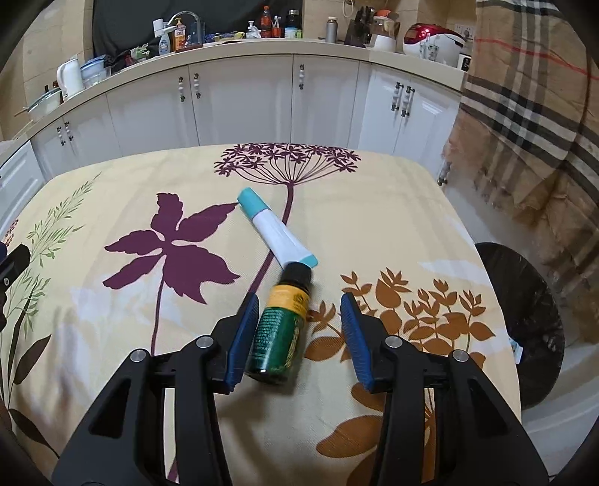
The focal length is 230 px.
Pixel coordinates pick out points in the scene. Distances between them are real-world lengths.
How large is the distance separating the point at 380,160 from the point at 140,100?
3.421 ft

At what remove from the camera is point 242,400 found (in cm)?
9.6

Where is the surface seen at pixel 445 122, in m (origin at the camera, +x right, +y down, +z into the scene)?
(0.409, -0.334, 0.494)

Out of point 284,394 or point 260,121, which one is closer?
point 284,394

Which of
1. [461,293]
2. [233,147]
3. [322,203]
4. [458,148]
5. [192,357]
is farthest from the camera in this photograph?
[458,148]

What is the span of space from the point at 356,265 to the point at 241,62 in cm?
95.8

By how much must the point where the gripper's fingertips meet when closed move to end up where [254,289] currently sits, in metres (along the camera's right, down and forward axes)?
(-0.031, -0.006, 0.013)

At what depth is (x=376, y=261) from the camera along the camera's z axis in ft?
0.526

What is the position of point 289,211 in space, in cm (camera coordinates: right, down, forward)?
(-0.9, -2.5, 19.4)

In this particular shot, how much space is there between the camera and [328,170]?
0.787 feet

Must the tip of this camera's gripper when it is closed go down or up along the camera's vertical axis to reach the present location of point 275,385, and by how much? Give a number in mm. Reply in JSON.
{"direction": "down", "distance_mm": 39}

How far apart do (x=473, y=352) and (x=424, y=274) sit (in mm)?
71

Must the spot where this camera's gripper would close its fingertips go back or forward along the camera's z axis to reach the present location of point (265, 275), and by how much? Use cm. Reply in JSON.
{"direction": "forward", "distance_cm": 2.1}

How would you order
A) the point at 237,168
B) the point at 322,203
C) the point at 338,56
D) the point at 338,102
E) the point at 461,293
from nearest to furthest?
the point at 461,293 → the point at 322,203 → the point at 237,168 → the point at 338,56 → the point at 338,102

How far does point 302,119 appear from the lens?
3.137ft

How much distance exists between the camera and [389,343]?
0.077 meters

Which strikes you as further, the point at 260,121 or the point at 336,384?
the point at 260,121

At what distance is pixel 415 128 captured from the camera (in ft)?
2.081

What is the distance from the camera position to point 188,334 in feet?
0.388

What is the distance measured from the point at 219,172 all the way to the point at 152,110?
3.014 ft

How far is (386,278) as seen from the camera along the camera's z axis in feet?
0.496

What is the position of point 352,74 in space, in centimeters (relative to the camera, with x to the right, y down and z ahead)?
(23.1, -73.6, 81.0)

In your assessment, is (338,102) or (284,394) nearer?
(284,394)

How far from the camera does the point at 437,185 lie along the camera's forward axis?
23.8 centimetres

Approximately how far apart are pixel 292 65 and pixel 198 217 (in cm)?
90.5

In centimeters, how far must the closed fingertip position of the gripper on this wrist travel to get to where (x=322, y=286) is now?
2.3

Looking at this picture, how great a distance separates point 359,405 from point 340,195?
6.79 inches
